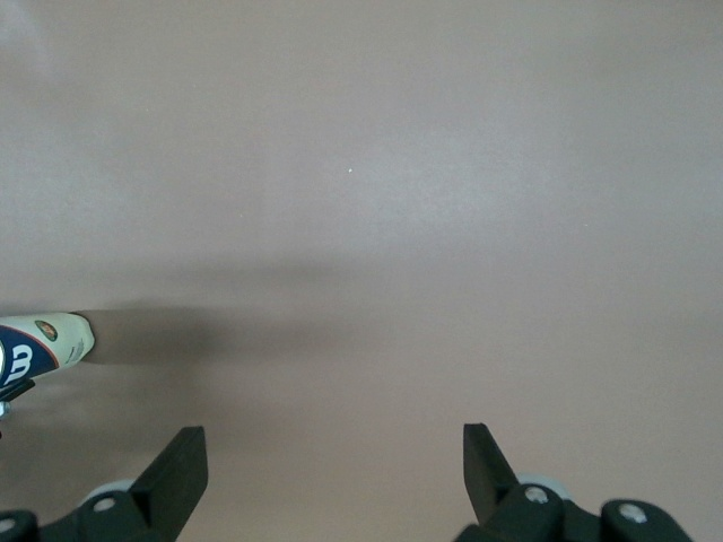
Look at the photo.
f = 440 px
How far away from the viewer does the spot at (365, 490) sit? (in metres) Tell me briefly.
The spot at (365, 490) is at a depth of 0.624m.
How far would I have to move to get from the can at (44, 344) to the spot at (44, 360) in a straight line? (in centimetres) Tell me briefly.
The distance of the can at (44, 344) from the spot at (44, 360) is about 1.7cm.
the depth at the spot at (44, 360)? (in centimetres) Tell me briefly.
The spot at (44, 360) is at a depth of 46.1cm.
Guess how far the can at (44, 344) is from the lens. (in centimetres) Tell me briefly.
The range from the camera to the can at (44, 344) is 46.2cm.
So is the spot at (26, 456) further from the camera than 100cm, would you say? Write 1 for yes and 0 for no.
0
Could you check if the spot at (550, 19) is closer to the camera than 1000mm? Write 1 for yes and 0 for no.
1
